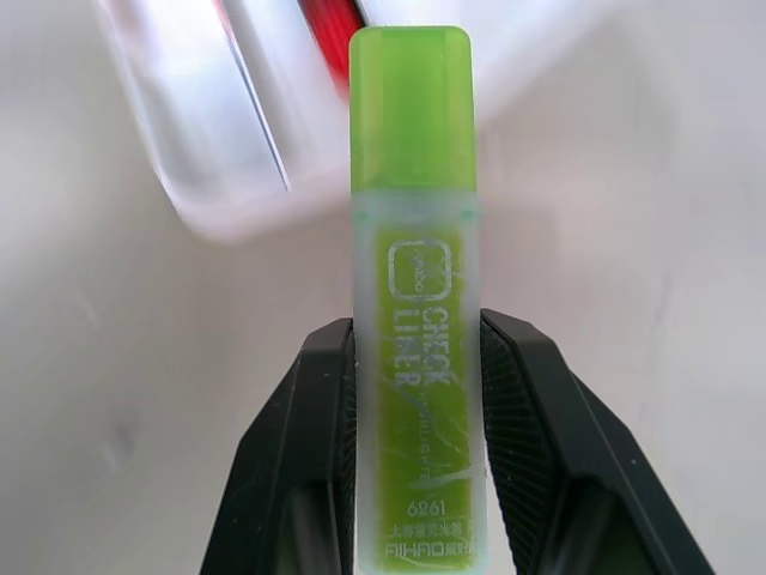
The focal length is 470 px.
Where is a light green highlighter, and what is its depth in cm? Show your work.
Position in the image: (421, 502)
Opposite edges: (354, 302), (477, 299)
Size in the image = √((477 − 354)² + (302 − 299)²) = 123 px
Real size ≈ 2.3 cm
Distance = focal length × real size ÷ size in the image = 470 × 2.3 ÷ 123 = 8.8 cm
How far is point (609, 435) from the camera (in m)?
0.062
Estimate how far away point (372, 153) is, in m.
0.088
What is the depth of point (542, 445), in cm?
6.1
